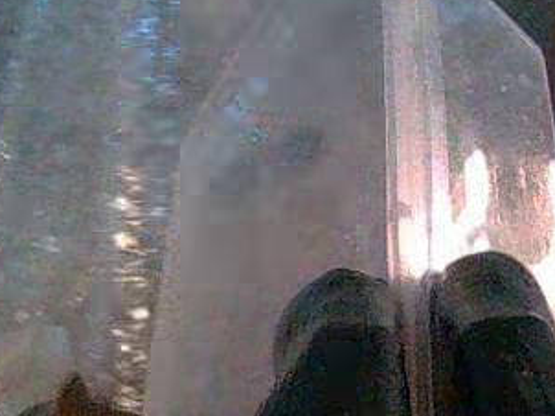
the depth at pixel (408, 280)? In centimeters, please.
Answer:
9.5cm
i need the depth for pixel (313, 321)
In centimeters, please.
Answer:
8.0cm
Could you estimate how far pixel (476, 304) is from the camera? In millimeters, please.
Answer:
80mm
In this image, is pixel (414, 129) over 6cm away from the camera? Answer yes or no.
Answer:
yes
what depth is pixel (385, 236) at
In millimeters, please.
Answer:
101mm
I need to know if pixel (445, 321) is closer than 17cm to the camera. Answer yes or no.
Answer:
yes
